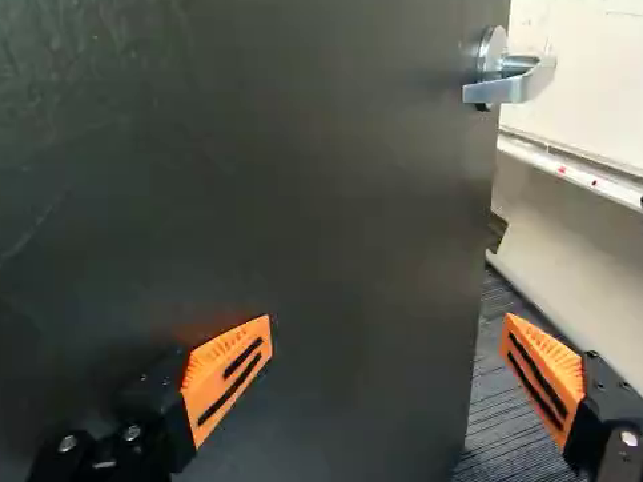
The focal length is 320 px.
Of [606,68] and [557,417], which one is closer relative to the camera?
[557,417]

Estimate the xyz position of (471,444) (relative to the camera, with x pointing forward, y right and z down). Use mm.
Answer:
(873, 451, 615)

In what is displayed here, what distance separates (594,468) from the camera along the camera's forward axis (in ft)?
0.279

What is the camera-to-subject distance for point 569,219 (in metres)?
1.026

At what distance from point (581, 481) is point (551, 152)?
95.3cm

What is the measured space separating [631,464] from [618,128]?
0.937 m

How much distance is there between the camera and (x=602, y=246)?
0.900 metres

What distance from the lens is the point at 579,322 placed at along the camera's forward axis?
40.30 inches

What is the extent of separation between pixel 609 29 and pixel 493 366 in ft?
3.444

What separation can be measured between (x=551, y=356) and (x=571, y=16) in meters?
1.054

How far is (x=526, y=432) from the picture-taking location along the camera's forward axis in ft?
2.805

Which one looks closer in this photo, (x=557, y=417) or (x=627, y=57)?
(x=557, y=417)

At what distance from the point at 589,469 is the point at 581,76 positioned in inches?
40.47

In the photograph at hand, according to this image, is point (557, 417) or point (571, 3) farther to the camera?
point (571, 3)

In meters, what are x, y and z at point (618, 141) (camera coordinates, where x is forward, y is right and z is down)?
(0.681, 0.736, -0.251)

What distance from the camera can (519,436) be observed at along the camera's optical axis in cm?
85.2

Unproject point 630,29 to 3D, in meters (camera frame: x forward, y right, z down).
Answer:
(0.603, 0.683, -0.475)

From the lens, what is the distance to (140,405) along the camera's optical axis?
12.4 cm

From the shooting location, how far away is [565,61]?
788 millimetres

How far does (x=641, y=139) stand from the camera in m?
0.624

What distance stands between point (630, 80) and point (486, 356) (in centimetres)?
94.5
